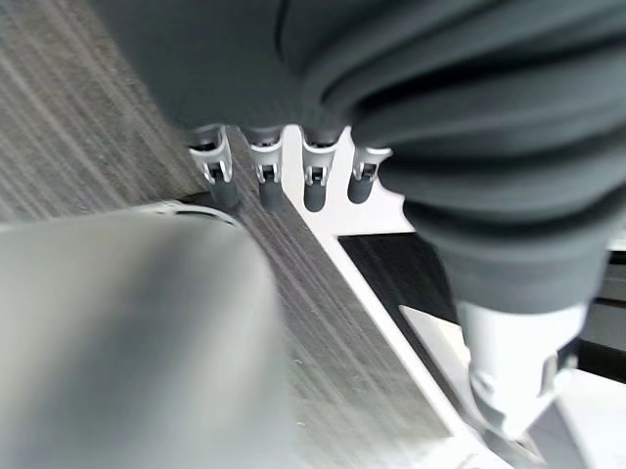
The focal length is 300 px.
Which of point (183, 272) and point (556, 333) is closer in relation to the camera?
point (556, 333)

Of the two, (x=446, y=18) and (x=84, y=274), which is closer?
(x=446, y=18)

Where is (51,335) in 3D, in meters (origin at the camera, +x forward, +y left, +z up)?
(0.151, 0.132, -0.041)

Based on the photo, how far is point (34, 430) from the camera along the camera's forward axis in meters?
0.117

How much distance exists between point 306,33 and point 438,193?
40mm

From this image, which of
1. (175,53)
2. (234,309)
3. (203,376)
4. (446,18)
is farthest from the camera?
(234,309)

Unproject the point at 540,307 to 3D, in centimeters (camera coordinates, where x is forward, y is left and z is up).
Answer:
(7.3, -5.3, -1.3)

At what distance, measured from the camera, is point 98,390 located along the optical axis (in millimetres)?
137

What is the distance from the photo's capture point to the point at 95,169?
59.6 centimetres

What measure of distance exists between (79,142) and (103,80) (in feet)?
0.407

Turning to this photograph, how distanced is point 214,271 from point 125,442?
0.116 m

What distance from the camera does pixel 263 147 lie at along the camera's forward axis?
0.160 meters

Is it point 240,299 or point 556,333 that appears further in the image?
point 240,299

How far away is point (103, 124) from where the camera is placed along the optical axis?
0.586 meters

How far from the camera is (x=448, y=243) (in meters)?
0.072

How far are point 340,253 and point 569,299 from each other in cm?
69.2

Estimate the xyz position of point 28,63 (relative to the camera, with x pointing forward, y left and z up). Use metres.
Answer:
(0.540, 0.520, 0.343)

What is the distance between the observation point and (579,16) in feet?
0.125

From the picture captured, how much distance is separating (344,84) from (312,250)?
72.4 cm

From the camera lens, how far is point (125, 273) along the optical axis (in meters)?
0.194

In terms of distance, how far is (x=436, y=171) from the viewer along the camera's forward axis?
0.211 feet

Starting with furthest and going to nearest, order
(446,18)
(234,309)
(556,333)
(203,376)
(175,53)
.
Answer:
(234,309) → (203,376) → (556,333) → (175,53) → (446,18)
